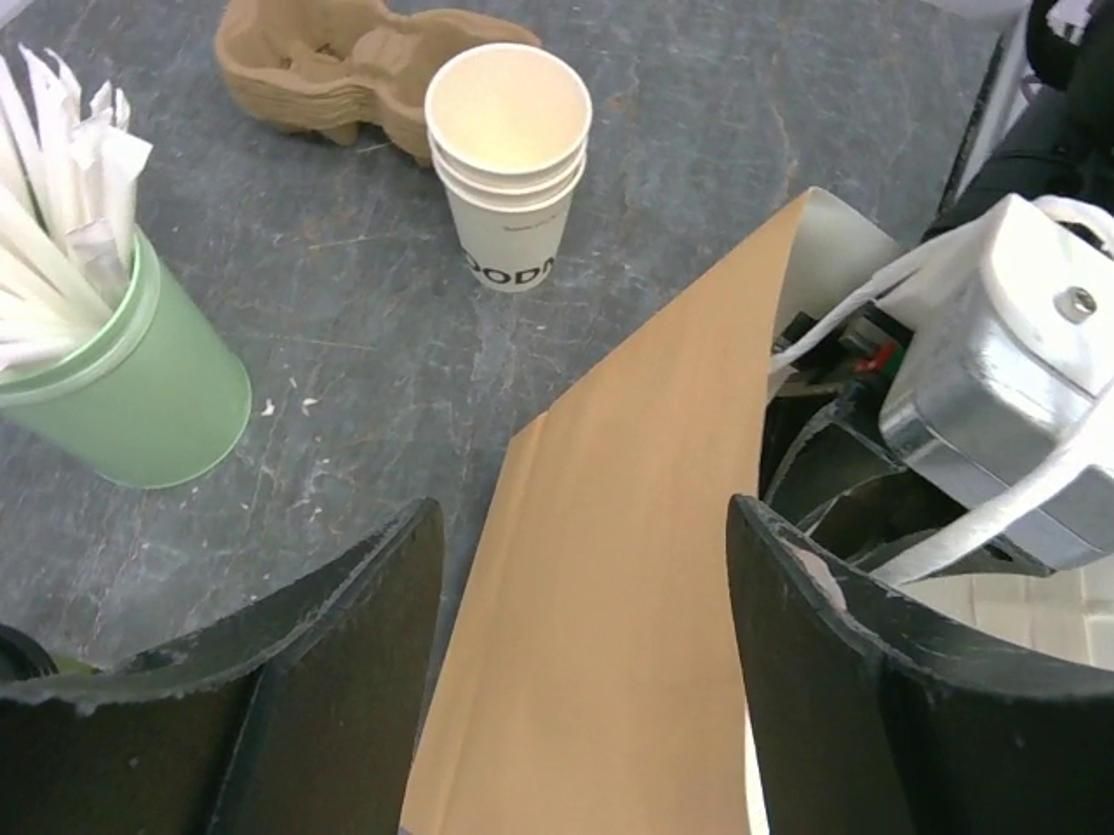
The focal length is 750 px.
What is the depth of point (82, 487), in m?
0.448
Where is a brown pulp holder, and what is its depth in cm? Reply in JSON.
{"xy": [331, 61], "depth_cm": 53.9}
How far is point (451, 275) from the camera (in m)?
0.525
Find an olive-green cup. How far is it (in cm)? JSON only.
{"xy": [141, 400], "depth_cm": 36.9}
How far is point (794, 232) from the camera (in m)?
0.202
